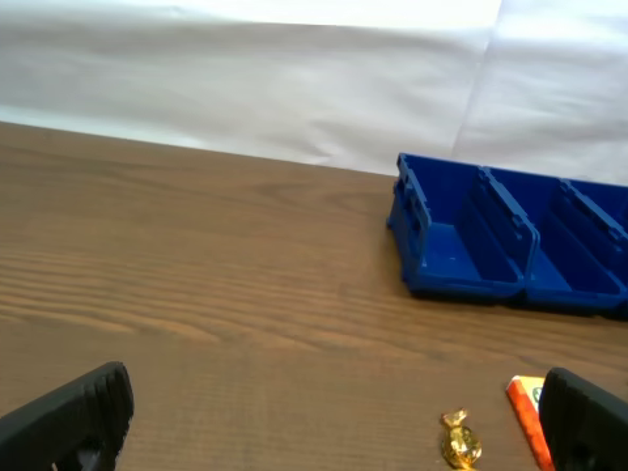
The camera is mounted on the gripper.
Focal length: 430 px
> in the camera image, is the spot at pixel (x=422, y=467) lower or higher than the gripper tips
Lower.
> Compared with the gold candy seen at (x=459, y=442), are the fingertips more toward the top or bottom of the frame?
Top.
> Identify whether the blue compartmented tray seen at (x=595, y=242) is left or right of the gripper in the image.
Right.
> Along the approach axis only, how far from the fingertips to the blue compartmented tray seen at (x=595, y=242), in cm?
31 centimeters.
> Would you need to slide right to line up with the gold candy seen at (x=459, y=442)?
Yes.
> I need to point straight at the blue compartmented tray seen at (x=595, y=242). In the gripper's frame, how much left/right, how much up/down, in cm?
Right by 24 centimeters, down by 12 centimeters.
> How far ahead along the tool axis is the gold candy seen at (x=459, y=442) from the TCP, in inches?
4 inches.
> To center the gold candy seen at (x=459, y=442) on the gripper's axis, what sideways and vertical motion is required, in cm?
Right by 8 centimeters, down by 16 centimeters.
